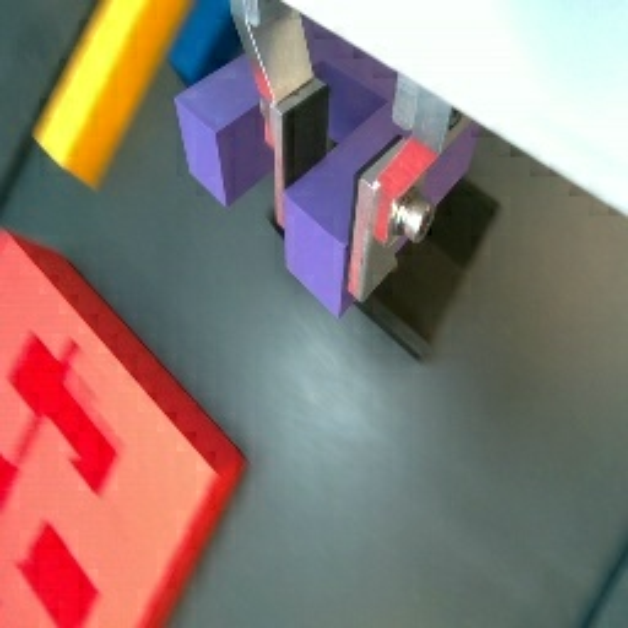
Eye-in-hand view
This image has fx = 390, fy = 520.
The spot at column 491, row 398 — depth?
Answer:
0.257 meters or so.
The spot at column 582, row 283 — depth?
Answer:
0.252 meters or so.
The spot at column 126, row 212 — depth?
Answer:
0.342 meters or so.
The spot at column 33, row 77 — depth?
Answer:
0.361 meters or so.
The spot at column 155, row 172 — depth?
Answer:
0.339 meters or so.
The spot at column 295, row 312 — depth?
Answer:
0.295 meters or so.
